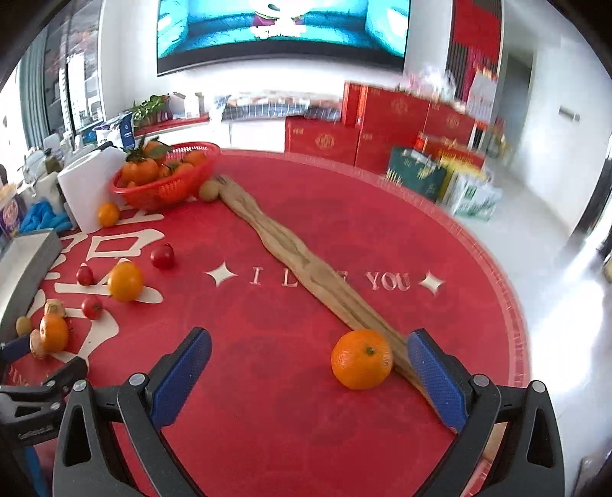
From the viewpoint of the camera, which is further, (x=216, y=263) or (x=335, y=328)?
(x=216, y=263)

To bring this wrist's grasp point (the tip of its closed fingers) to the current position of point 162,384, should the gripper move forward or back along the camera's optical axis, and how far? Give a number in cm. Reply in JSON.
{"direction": "back", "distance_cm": 6.8}

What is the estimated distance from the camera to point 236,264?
0.662ft

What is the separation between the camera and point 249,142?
4.462 feet

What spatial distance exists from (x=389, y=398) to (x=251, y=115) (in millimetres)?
1524

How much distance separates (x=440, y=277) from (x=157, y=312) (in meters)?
0.255

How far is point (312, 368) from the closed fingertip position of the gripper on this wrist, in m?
0.034

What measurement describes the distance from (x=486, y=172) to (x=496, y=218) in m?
0.321

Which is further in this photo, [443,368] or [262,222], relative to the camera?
[262,222]

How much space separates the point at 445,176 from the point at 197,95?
5.552 feet

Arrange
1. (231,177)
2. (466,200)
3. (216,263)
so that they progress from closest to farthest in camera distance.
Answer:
1. (216,263)
2. (231,177)
3. (466,200)

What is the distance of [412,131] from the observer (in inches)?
44.47

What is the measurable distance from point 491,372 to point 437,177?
1110mm

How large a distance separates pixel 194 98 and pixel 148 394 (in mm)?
1825

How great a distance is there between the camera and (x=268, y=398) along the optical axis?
0.409 feet

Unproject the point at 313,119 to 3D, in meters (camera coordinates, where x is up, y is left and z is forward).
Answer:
(0.882, -0.029, 1.276)

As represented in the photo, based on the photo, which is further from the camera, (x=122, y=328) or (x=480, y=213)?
(x=480, y=213)

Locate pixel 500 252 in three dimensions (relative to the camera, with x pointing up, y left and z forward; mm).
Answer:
(49, -1070, 991)

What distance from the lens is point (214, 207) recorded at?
264 millimetres

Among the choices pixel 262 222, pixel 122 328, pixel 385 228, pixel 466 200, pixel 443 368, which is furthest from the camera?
pixel 466 200

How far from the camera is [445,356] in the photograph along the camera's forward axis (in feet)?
0.256

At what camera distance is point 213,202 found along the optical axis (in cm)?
27.2

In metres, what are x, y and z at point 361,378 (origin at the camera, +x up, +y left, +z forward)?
(-0.065, -0.029, 0.117)

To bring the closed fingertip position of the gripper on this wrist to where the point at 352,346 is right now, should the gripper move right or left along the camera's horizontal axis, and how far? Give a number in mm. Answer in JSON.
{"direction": "right", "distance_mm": 24}

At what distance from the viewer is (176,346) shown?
0.464 ft

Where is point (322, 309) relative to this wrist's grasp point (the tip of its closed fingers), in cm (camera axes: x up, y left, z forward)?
(0.0, -1.0, 4.5)

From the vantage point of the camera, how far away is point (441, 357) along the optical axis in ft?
0.256
